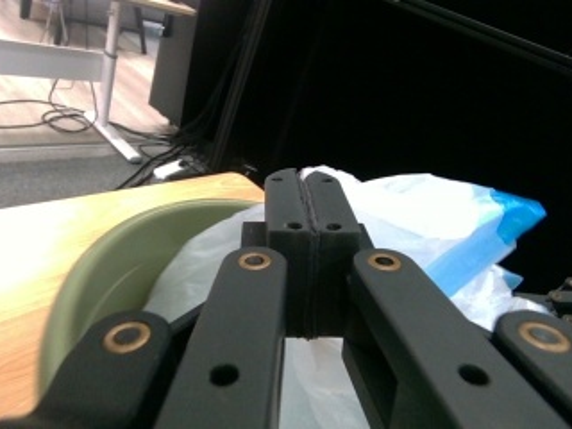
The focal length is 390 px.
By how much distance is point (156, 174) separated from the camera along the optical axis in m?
1.782

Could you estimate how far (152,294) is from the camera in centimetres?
23.0

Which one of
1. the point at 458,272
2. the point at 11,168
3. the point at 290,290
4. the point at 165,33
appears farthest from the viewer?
the point at 165,33

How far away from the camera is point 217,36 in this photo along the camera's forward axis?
165.1 centimetres

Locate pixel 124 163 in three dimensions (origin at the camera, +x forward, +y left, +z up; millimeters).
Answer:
(1799, 761, 239)

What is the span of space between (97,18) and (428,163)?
2.539 m

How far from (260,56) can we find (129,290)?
4.704ft

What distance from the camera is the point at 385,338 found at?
2.51 inches

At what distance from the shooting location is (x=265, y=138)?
170.9 centimetres

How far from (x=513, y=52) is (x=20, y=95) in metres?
2.210

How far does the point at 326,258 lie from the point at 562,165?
110.5cm

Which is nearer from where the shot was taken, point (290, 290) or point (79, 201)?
point (290, 290)

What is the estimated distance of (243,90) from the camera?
1.550 meters

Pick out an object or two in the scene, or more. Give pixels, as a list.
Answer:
- bag [435, 210]

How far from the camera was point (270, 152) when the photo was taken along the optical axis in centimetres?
170.0

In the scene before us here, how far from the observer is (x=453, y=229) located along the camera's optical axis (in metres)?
0.136

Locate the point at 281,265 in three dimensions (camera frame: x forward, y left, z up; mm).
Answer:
(76, 1, -10)

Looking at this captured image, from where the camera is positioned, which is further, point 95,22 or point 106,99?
point 95,22
